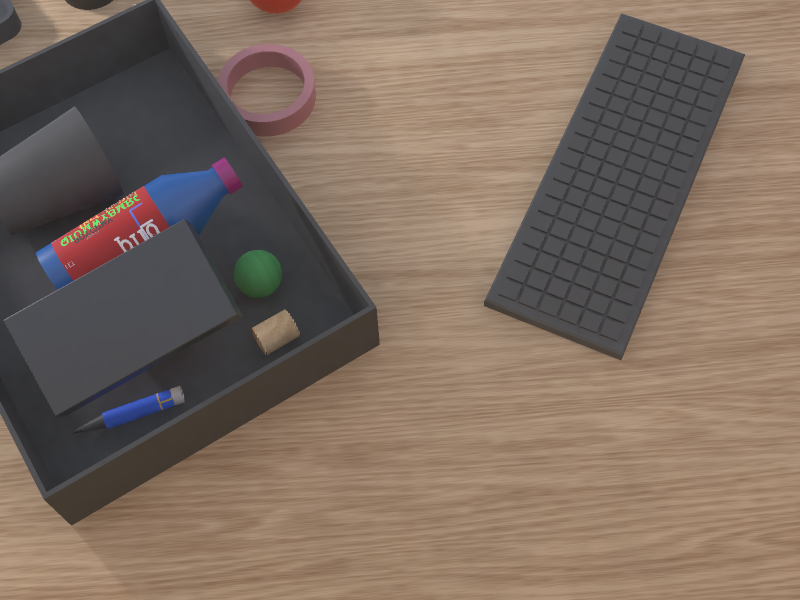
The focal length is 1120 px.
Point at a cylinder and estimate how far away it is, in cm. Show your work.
Position in the image: (275, 332)
Edge pixels: (257, 342), (294, 321)
Apparent size = sqrt((294 - 257)^2 + (342 - 321)^2) = 43 px
True size: about 3.7 cm
Distance from the camera = focal length * true size / apparent size = 1120 * 3.7 / 43 = 96.4 cm
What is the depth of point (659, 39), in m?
1.12
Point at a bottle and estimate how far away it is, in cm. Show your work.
Position in the image: (138, 220)
Edge pixels: (39, 259), (239, 181)
Apparent size = sqrt((239 - 39)^2 + (259 - 181)^2) = 215 px
True size: about 17.8 cm
Distance from the camera = focal length * true size / apparent size = 1120 * 17.8 / 215 = 92.7 cm
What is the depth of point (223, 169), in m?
0.95
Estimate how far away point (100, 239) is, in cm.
92.6
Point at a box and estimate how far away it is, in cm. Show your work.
Position in the image: (122, 318)
Edge pixels: (30, 370), (215, 266)
Apparent size = sqrt((215 - 30)^2 + (370 - 266)^2) = 212 px
True size: about 16.8 cm
Distance from the camera = focal length * true size / apparent size = 1120 * 16.8 / 212 = 88.8 cm
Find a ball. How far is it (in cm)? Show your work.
Position in the image: (257, 273)
Edge pixels: (234, 274), (281, 274)
Apparent size = 281 - 234 = 47 px
True size: about 4.1 cm
Distance from the camera = focal length * true size / apparent size = 1120 * 4.1 / 47 = 97.7 cm
